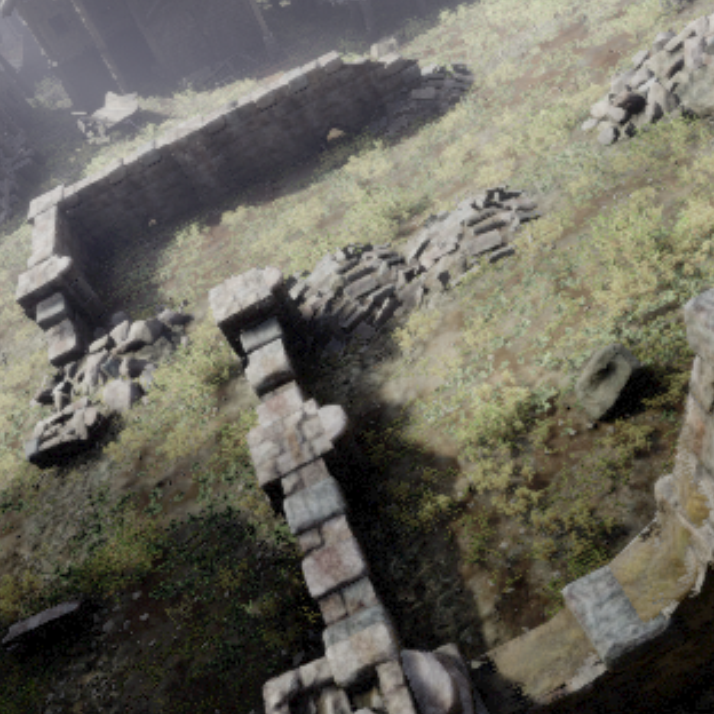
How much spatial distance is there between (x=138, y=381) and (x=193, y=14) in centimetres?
2487

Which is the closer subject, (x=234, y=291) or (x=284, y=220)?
(x=234, y=291)

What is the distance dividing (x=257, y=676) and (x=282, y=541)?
2.26 m

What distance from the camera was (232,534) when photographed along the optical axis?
41.6ft

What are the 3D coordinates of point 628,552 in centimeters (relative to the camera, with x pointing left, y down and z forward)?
(-253, 184, 699)

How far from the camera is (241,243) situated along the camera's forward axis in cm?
2103

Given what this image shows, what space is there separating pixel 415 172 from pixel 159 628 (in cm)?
1399

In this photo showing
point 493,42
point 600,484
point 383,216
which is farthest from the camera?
point 493,42

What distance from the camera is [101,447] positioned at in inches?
619

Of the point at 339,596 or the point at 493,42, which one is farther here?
the point at 493,42

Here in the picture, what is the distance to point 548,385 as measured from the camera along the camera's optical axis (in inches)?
469

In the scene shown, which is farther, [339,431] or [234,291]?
[234,291]

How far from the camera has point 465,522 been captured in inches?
429

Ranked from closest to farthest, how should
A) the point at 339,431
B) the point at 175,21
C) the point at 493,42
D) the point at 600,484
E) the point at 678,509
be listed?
the point at 678,509 → the point at 600,484 → the point at 339,431 → the point at 493,42 → the point at 175,21

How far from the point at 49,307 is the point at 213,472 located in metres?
8.16

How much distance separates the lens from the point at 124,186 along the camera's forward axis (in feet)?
75.5

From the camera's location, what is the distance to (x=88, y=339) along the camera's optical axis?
1939cm

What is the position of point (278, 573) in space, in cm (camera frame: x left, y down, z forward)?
(128, 344, 1167)

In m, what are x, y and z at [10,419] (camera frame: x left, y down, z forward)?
(8.65, 1.56, 17.92)

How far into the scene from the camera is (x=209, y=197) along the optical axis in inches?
925

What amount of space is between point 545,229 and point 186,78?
2468 centimetres

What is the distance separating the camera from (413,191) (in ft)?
65.4

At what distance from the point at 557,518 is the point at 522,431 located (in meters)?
1.78
